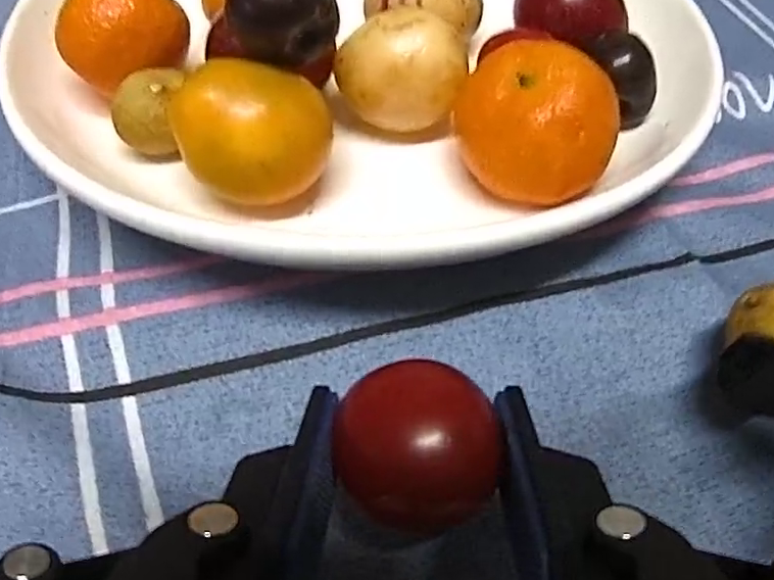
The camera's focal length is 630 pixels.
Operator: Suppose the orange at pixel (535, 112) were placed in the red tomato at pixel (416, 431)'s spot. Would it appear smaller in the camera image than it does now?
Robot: no
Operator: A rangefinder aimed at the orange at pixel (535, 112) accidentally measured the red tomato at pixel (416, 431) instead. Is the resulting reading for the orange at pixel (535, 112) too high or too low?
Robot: too low
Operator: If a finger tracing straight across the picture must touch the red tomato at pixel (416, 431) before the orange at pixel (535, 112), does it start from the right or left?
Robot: left
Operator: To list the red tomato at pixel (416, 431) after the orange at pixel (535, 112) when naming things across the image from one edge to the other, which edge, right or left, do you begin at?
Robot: right
